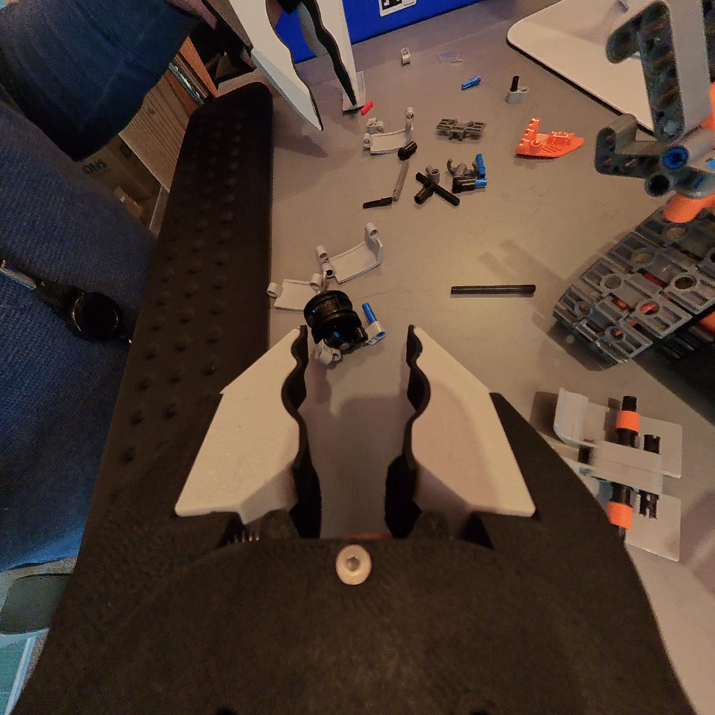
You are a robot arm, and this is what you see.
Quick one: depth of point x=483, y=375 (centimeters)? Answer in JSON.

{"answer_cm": 16.4}

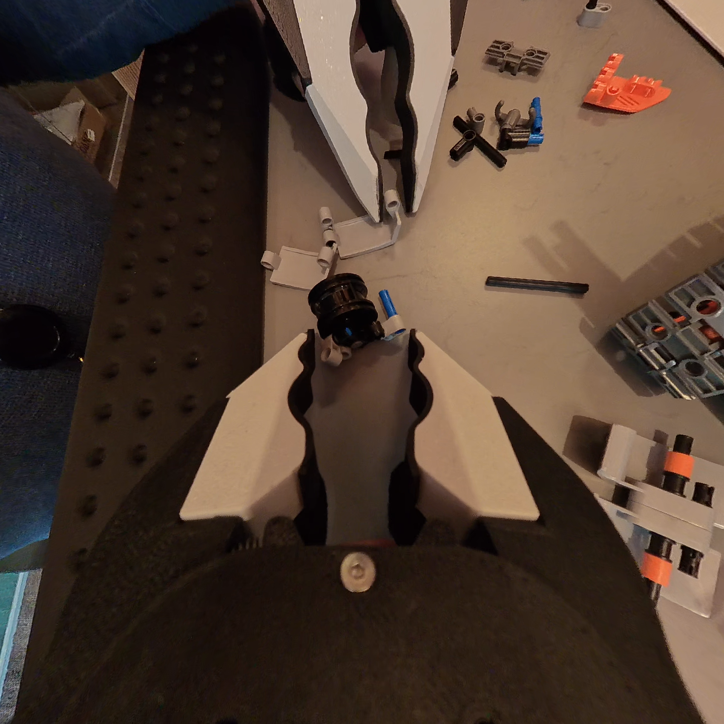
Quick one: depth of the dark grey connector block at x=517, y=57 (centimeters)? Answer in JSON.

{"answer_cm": 19.0}

